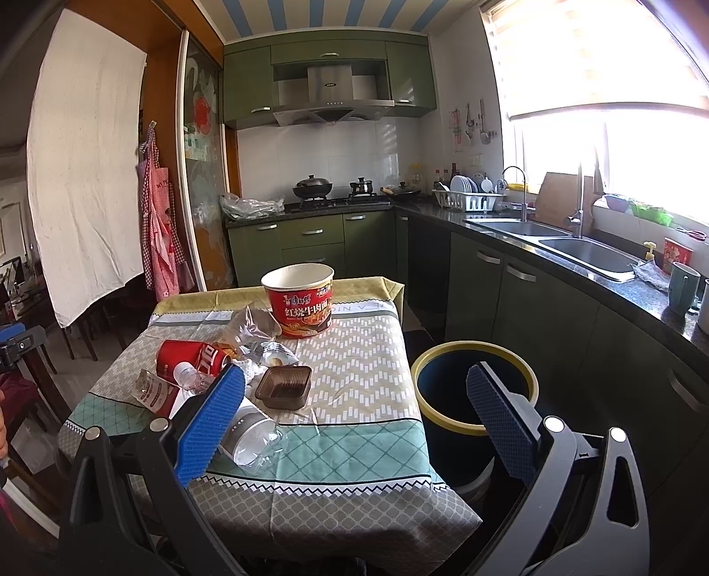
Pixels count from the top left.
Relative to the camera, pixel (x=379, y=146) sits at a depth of 88.7in.
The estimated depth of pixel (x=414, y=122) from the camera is 86.3in.
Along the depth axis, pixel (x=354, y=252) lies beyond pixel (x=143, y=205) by 35.7in.
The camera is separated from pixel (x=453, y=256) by 45.5in.
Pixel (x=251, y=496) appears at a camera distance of 8.2in.
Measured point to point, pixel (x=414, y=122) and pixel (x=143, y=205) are 92.3in apart.
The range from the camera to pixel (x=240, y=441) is 8.5in.
